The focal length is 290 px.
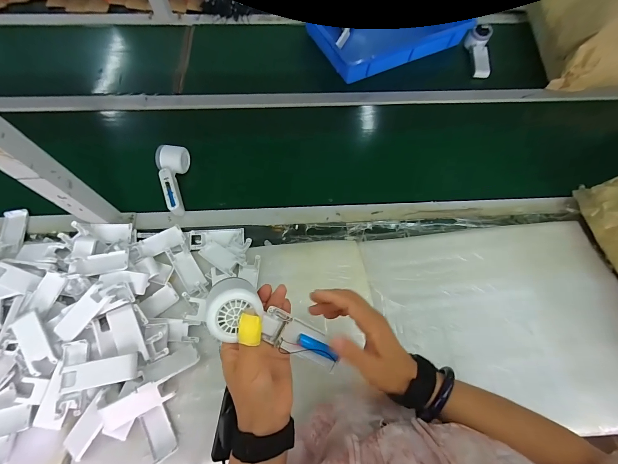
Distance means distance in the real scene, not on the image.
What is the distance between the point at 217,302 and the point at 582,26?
105.9 cm

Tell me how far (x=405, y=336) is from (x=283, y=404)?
310mm

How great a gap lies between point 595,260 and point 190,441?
2.752ft

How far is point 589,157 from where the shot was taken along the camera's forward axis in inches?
32.16

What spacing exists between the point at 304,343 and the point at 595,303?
2.017ft

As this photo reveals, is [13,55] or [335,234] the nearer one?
[335,234]

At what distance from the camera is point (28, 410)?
44.8 centimetres

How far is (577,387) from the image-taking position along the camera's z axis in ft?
1.705

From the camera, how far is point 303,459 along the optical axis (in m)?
0.365

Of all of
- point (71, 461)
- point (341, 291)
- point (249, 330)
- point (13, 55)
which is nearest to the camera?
point (249, 330)

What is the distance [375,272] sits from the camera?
568 millimetres

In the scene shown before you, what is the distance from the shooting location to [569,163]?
0.834 meters

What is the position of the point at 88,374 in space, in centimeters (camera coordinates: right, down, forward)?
(-33.8, 21.9, 44.6)

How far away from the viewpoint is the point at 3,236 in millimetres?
573

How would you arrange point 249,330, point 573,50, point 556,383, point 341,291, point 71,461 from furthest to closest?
point 573,50, point 556,383, point 71,461, point 341,291, point 249,330

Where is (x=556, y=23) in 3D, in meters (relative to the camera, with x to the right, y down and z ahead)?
(0.680, -0.573, 0.799)

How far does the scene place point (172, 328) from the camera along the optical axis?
51.7 cm

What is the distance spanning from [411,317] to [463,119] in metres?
0.733

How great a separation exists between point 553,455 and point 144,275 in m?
0.610

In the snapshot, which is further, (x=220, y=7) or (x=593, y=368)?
(x=220, y=7)

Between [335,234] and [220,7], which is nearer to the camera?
[335,234]

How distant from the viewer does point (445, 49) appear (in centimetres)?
86.6

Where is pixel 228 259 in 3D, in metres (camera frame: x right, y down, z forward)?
(-0.154, 0.053, 0.557)
